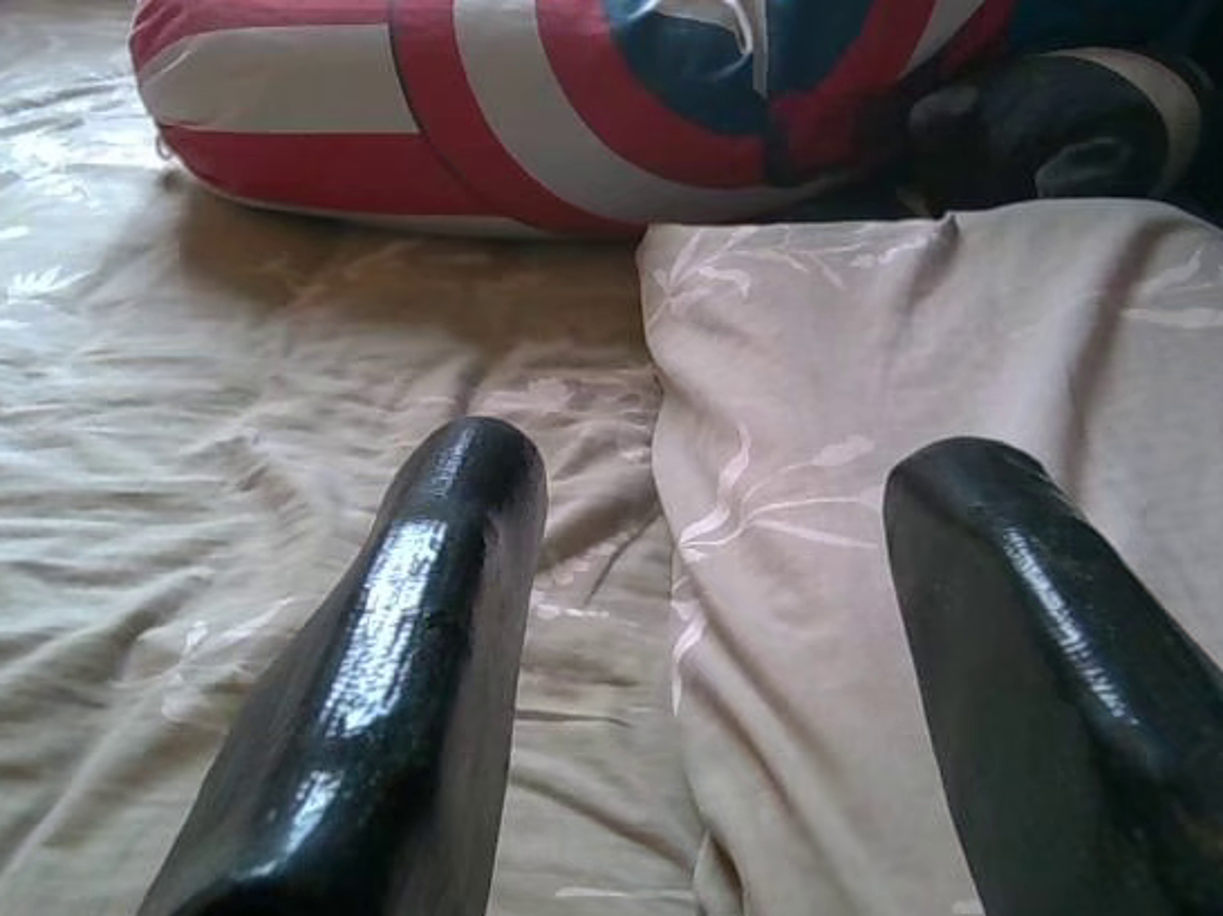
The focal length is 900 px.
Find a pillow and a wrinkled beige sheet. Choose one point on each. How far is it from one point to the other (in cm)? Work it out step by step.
Pillow: at (424, 88), depth ≈ 63.3 cm
Wrinkled beige sheet: at (1109, 339), depth ≈ 45.9 cm
Difference across the image ≈ 44.1 cm
Depth difference = 63.3 - 45.9 = 17.4 cm
Total distance = √(difference across the image² + depth difference²) = √(44.1² + 17.4²) = 47.4 cm
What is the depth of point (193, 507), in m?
0.50
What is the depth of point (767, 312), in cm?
50.5
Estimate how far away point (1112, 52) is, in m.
0.65
